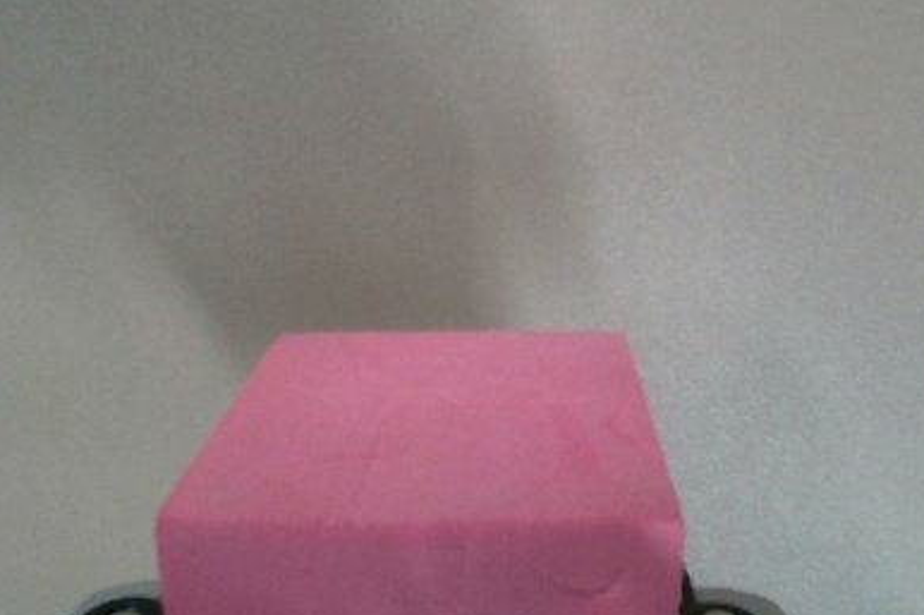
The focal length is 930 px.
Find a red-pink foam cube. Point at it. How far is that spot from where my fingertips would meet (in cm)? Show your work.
Where the fingertips would meet: pixel (444, 569), depth ≈ 16.4 cm
Red-pink foam cube: pixel (417, 542), depth ≈ 10.3 cm
Ahead = object depth - fingertip depth = 10.3 - 16.4 = -6.1 cm
Right of the fingertips ≈ 0.1 cm
Down from the fingertips ≈ -2.6 cm
Distance = √(ahead² + right² + down²) = √((-6.1)² + 0.1² + (-2.6)²) = 6.6 cm
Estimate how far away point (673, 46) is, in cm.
21.7
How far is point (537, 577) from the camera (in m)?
0.104
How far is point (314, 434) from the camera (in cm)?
12.5
